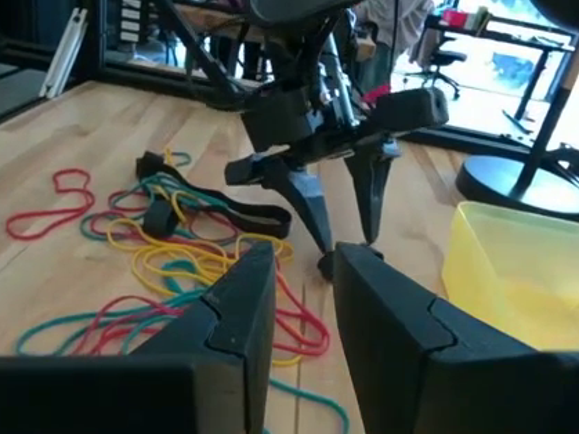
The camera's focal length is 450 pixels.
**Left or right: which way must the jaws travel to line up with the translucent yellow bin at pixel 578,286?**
right

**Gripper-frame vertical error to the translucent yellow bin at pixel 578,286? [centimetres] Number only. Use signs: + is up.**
-16.7

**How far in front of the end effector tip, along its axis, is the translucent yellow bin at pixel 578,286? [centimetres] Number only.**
24.7

